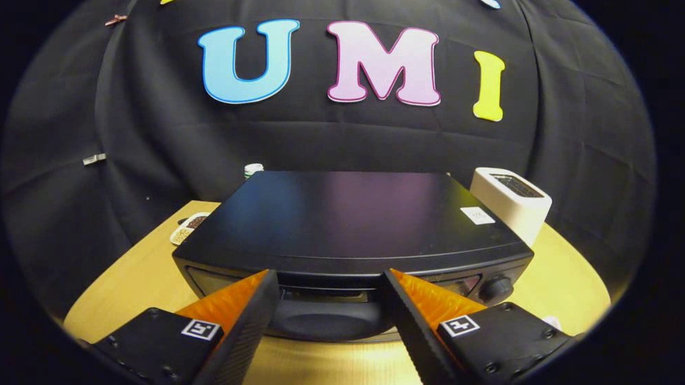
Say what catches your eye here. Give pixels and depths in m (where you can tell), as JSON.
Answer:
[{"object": "capped container", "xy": [254, 168]}, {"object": "small dish", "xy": [187, 227], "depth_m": 0.469}, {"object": "toaster oven", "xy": [353, 227], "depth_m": 0.205}]

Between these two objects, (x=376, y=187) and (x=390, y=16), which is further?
(x=390, y=16)

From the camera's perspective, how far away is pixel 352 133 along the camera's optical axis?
27.10 inches

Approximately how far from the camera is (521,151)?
0.767 m

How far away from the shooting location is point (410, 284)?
0.122 m

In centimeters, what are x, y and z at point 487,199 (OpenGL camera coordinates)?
(32.7, -2.1, -43.8)

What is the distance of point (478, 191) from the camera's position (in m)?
0.483

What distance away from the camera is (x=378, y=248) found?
0.576ft

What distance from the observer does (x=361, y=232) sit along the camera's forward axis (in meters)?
0.198

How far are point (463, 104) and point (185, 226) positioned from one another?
38.12 inches

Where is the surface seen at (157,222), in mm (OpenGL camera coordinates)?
(-749, -155, -693)

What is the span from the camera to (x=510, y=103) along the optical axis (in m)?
0.674

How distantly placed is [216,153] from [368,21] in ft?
2.377

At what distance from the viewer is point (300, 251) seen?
0.171m

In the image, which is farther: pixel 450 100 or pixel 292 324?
pixel 450 100

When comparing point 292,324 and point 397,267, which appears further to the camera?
point 397,267

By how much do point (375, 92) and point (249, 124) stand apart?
16.20 inches

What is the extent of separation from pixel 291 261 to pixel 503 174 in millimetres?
539
